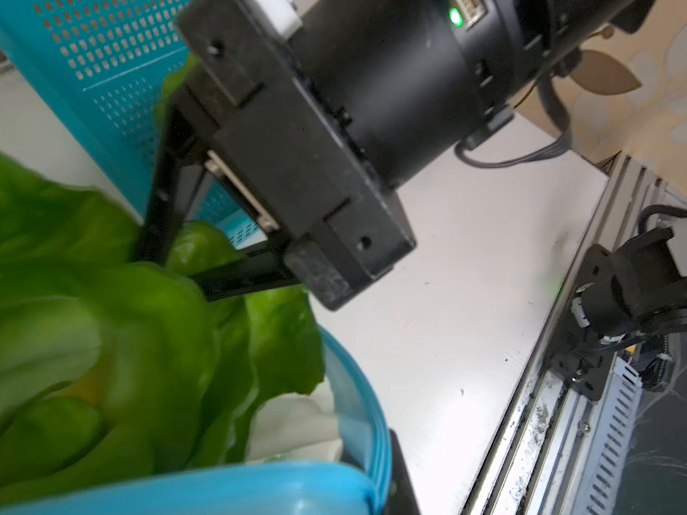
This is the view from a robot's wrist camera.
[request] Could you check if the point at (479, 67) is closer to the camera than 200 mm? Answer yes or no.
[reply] yes
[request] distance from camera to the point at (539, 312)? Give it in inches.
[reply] 16.7 in
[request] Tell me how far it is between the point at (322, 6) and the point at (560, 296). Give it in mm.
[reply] 459 mm
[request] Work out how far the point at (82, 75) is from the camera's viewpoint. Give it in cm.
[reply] 45.8 cm
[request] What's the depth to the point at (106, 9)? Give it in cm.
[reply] 43.7 cm
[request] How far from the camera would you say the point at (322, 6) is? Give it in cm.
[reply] 9.8 cm
